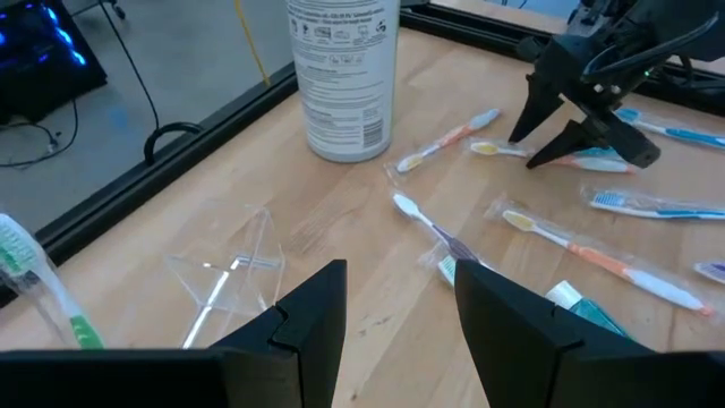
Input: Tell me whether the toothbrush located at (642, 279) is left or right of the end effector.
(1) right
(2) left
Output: 1
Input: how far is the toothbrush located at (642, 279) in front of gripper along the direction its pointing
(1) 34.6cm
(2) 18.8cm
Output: 2
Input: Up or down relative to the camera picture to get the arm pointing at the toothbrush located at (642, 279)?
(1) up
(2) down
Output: 2
